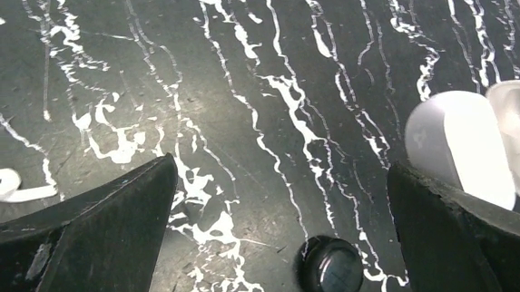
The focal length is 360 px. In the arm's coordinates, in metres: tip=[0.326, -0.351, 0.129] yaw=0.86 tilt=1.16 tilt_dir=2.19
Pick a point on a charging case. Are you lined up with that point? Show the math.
Charging case: pixel (496, 146)
Where the gripper would land if lowered straight down: (205, 181)
Gap right in the picture ≈ 0.047 m
Gap up in the picture ≈ 0.004 m
Picture right, in the arm's axes = (cos(yaw), sin(yaw)) = (cos(0.86), sin(0.86)) = (0.652, 0.758)
Picture up, in the arm's axes = (-sin(yaw), cos(yaw)) = (-0.758, 0.652)
Move = gap right × picture right + gap up × picture up = 0.047 × (0.652, 0.758) + 0.004 × (-0.758, 0.652) = (0.028, 0.038) m
Goal = tip + move = (0.326, -0.351) + (0.028, 0.038) = (0.354, -0.313) m
Distance to move = √(0.028² + 0.038²) = 0.047 m
Lined up (within 0.02 m)? 0.047 ≥ 0.02, so no
